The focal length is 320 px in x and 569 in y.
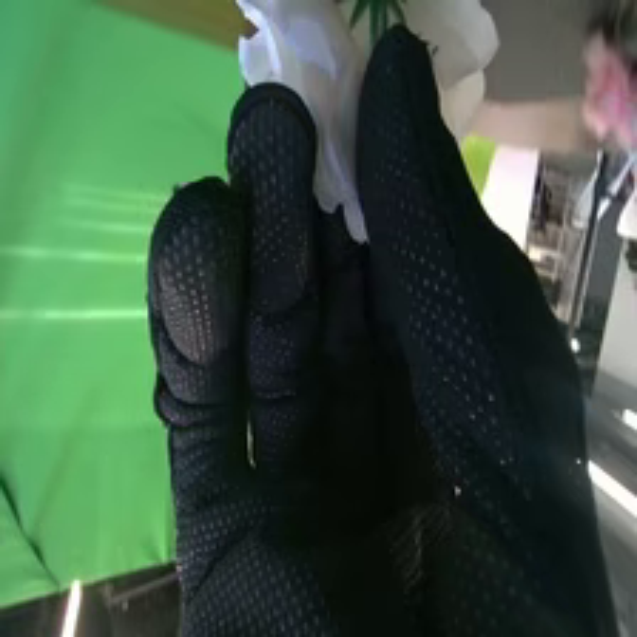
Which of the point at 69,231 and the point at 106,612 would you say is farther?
the point at 106,612

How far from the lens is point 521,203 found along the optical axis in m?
2.635

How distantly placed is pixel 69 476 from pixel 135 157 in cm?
67.6

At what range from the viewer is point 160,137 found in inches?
40.29

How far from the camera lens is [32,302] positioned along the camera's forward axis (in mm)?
979

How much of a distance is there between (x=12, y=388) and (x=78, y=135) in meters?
0.493

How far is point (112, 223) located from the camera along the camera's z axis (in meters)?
1.024

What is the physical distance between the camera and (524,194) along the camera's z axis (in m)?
2.628

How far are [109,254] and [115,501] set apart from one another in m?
0.539

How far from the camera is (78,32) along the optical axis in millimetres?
900

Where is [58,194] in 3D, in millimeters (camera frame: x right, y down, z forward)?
(-792, -206, 957)

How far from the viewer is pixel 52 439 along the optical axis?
1071 millimetres

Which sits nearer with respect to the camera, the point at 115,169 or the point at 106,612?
the point at 115,169

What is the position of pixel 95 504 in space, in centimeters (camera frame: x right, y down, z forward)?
(-83.4, 39.1, 117.3)

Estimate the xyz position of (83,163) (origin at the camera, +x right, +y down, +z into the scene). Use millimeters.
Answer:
(-721, -261, 965)

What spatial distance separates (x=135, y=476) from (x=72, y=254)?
0.504 m

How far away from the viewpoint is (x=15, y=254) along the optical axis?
94.1 centimetres

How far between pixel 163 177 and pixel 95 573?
2.952ft

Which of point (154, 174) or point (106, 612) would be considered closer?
point (154, 174)

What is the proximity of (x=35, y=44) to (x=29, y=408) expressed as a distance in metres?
0.624

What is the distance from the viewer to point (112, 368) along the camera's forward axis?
1107 mm
